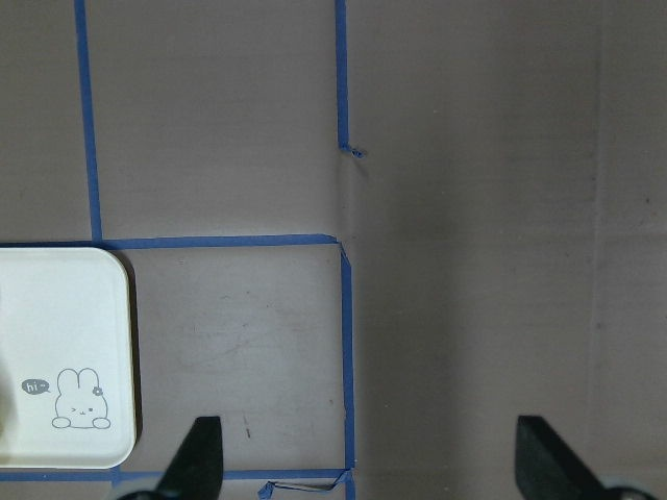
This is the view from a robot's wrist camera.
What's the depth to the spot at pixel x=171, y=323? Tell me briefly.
That's 18.8 in.
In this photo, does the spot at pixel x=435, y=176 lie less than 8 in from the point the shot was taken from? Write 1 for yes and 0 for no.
0
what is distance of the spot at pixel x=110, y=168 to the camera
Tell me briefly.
Looks like 18.1 in.
